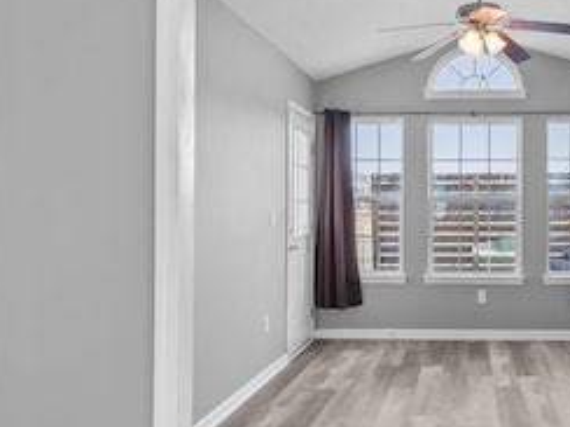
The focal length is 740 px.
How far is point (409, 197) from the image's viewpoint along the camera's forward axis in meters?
7.03

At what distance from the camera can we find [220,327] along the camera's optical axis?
4.53 meters

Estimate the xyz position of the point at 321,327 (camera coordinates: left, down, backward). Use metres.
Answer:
(-0.38, 1.08, -7.06)

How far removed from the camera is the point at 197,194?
419 cm

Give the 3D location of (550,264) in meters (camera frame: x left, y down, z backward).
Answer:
(-2.52, 0.49, -6.67)

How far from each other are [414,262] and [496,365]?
1591mm

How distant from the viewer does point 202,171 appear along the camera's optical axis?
4.29m

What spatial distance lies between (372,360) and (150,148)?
4160 mm

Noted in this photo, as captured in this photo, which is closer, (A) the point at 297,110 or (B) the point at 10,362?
(B) the point at 10,362

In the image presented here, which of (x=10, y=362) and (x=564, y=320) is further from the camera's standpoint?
(x=564, y=320)

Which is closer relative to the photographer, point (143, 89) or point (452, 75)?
point (143, 89)

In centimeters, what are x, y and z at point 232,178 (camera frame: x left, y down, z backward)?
(30, -22, -480)

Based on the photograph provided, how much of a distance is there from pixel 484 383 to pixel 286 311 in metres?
1.74

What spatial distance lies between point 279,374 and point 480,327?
2218 millimetres

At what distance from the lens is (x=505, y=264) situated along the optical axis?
6803mm

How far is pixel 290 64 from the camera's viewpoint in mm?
6267

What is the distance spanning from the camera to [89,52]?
231cm

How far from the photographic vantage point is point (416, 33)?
621cm

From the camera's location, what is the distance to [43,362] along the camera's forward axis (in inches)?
92.3

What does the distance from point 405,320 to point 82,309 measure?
5024 mm

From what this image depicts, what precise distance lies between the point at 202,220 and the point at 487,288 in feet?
11.6
